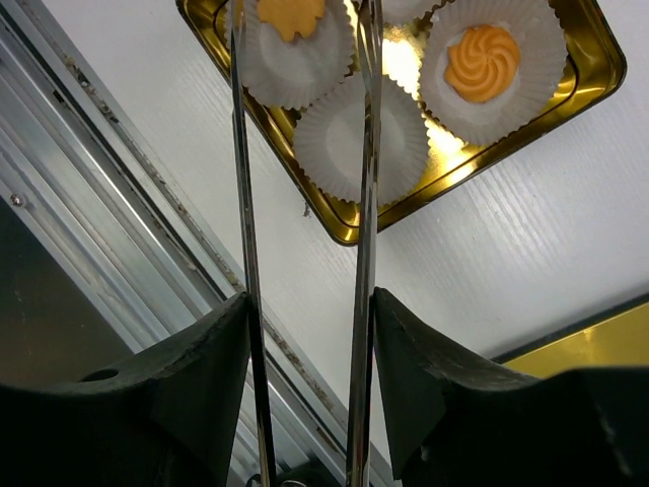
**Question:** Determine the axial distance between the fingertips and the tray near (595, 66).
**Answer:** 11.3 cm

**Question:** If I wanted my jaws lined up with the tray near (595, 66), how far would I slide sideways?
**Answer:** right: 14.0 cm

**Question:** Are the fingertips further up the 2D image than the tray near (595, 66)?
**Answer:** no

